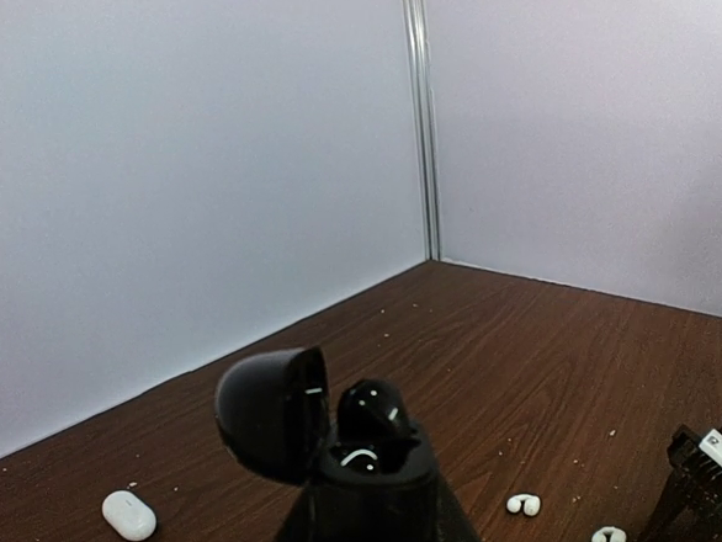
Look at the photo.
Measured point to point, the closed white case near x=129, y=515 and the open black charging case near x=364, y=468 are 0.366 metres apart.
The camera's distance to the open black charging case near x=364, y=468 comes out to 0.060 metres.
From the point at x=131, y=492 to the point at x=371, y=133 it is 0.731 metres.
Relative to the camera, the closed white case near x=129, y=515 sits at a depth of 0.292 metres.
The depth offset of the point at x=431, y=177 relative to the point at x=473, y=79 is 0.149 metres.
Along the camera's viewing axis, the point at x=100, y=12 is 0.421 metres out.
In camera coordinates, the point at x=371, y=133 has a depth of 0.804 metres.
